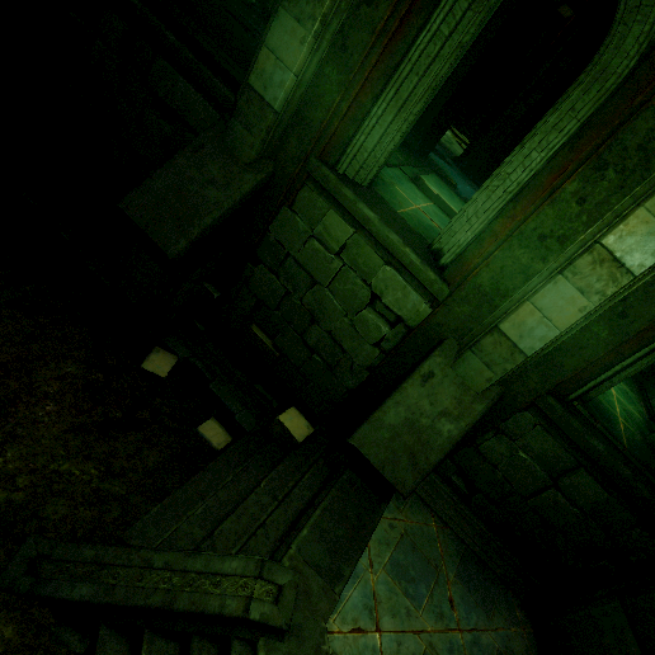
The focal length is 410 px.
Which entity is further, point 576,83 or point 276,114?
point 276,114

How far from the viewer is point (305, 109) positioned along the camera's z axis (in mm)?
4875

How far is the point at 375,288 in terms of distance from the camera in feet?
17.1

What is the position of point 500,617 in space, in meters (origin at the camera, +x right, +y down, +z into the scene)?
(2.23, 3.73, 4.87)

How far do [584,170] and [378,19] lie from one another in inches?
99.2

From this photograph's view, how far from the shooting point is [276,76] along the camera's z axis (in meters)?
4.72

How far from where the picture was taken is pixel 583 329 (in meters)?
4.11

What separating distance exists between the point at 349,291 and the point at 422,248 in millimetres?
1088

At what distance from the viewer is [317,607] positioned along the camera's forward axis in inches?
150

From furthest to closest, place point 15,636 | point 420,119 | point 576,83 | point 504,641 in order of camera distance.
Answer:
point 420,119 > point 504,641 > point 576,83 > point 15,636

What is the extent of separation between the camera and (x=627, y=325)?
12.8 feet

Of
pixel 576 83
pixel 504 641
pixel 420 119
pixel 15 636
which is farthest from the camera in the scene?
pixel 420 119

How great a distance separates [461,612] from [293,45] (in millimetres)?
6721

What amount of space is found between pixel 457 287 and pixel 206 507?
12.6ft

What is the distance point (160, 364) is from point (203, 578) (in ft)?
11.2

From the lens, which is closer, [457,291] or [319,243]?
[457,291]

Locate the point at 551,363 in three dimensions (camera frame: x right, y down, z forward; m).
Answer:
(2.53, 0.41, 4.37)

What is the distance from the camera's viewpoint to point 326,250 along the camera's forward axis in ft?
17.6

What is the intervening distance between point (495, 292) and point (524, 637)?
4467mm

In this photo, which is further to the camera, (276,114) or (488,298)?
(276,114)

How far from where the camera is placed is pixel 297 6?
14.4 ft

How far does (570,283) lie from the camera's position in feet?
12.7

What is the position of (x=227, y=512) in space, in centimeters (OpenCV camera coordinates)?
(-115, 216, 474)
